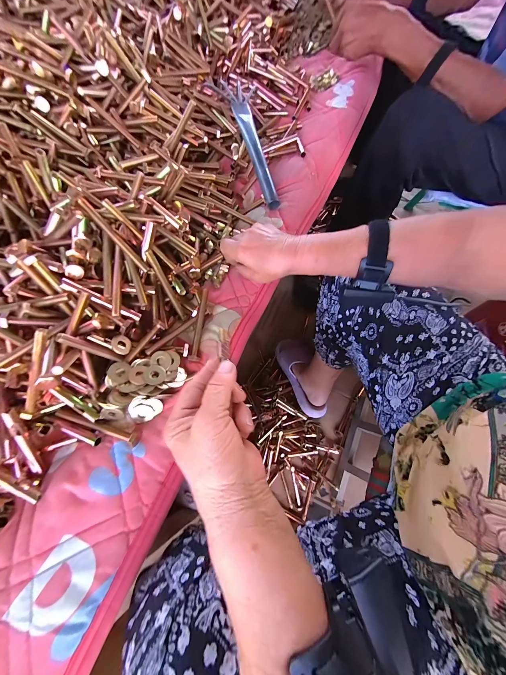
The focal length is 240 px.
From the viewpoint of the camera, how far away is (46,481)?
264 mm

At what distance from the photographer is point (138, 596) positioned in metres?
0.235

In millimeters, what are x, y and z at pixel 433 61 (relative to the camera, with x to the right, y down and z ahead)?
(342, -520, 465)

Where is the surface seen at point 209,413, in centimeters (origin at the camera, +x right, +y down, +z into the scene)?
(-3.1, 5.5, 17.2)

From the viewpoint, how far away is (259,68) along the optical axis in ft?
1.789

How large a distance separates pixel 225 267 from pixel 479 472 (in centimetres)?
37.5

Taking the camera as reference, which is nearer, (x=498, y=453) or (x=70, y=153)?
(x=498, y=453)

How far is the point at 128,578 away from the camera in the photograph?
0.243m

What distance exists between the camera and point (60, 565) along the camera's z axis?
0.231m

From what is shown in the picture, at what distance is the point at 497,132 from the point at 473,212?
0.521 m

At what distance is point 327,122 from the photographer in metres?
0.539

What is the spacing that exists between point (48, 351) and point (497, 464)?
0.431 meters

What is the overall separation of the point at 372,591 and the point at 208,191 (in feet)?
1.632

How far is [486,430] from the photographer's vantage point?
0.218 metres

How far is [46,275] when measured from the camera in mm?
260

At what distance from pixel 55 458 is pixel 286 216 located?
0.481 metres

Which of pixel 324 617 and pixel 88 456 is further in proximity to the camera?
pixel 88 456

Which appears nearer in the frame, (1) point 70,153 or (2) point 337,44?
(1) point 70,153

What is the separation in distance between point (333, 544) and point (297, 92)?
85.3cm

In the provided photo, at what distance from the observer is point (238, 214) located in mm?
412

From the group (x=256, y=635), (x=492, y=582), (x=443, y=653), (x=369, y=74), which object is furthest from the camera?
(x=369, y=74)

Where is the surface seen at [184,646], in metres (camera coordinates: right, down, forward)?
(-0.049, 0.222, 0.172)

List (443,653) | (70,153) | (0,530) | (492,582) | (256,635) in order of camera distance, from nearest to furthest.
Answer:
(256,635) < (492,582) < (443,653) < (0,530) < (70,153)
